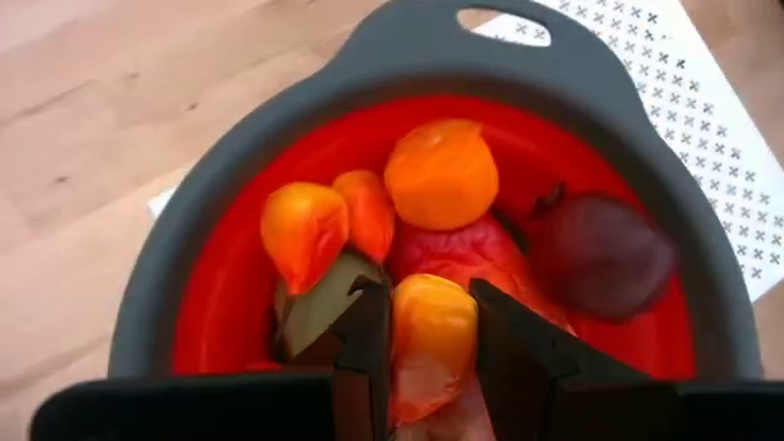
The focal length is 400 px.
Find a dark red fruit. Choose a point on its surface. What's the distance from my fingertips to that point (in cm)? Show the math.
Where the fingertips would meet: at (431, 293), depth ≈ 11.0 cm
Dark red fruit: at (603, 255), depth ≈ 13.4 cm
Forward = object depth − fingertip depth = 13.4 − 11.0 = 2.4 cm
Right of the fingertips ≈ 6.0 cm
Down from the fingertips ≈ -0.9 cm
Straight-line distance = √(forward² + right² + down²) = √(2.4² + 6.0² + (-0.9)²) = 6.5 cm
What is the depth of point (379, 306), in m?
0.087
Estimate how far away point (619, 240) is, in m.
0.133
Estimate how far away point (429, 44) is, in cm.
12.8
